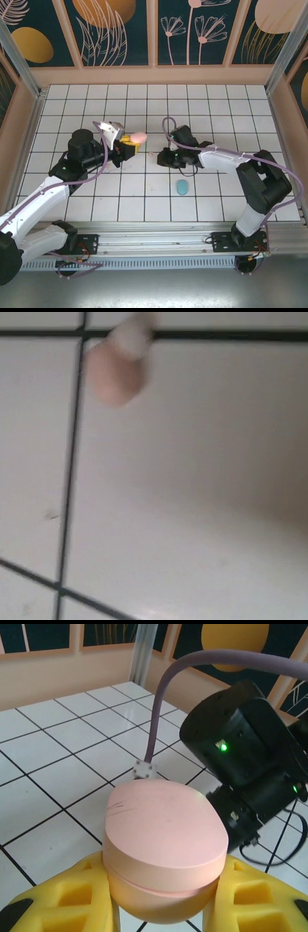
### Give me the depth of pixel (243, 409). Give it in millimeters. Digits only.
125

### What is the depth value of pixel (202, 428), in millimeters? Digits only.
131

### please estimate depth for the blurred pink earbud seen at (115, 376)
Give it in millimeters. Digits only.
143

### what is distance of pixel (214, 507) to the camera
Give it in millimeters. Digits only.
131

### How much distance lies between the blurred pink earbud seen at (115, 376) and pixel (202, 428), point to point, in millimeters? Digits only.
35

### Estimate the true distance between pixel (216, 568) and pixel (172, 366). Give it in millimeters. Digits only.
65

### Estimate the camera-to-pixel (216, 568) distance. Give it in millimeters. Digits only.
131

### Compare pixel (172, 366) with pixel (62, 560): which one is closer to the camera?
pixel (172, 366)

